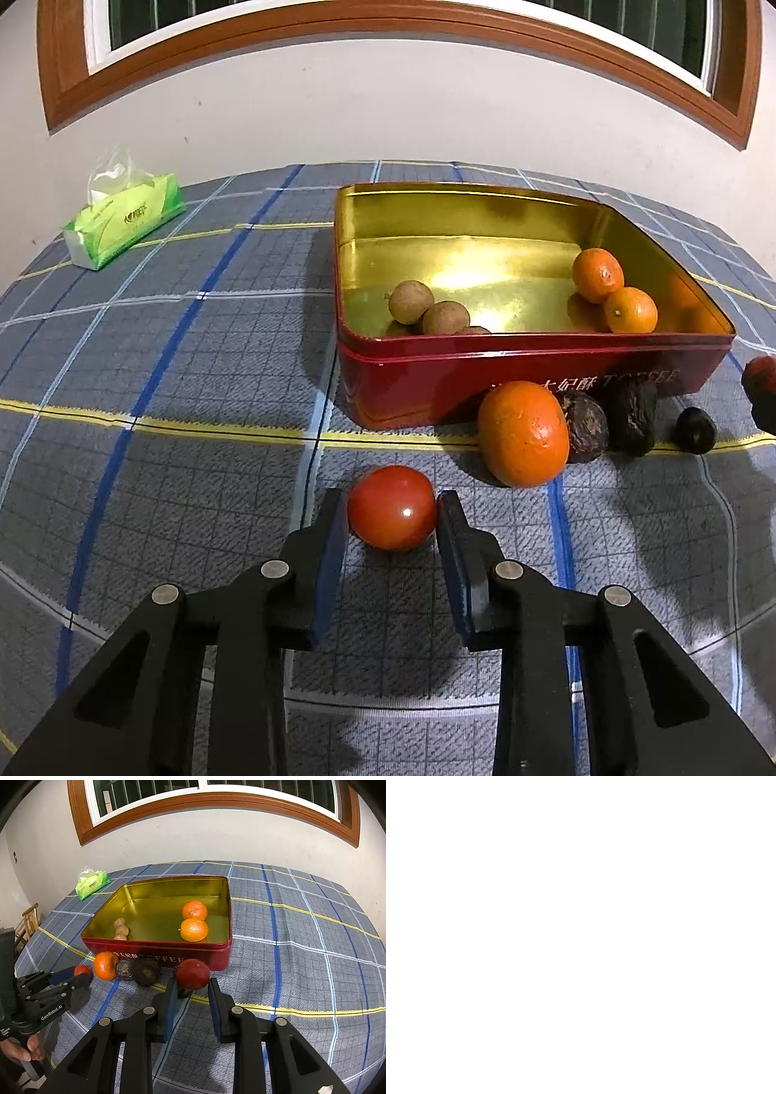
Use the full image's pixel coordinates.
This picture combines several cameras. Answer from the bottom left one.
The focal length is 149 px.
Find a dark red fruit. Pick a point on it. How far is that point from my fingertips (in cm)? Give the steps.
Where the fingertips would meet: at (193, 985), depth ≈ 12.9 cm
Dark red fruit: at (192, 977), depth ≈ 11.2 cm
Ahead = object depth - fingertip depth = 11.2 - 12.9 = -1.7 cm
Right of the fingertips ≈ -0.1 cm
Down from the fingertips ≈ -1.1 cm
Distance = √(ahead² + right² + down²) = √((-1.7)² + (-0.1)² + (-1.1)²) = 2.0 cm
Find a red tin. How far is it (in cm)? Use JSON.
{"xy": [157, 950], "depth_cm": 17.4}
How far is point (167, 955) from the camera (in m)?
0.18
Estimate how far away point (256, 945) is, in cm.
20.8
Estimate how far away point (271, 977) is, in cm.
17.0
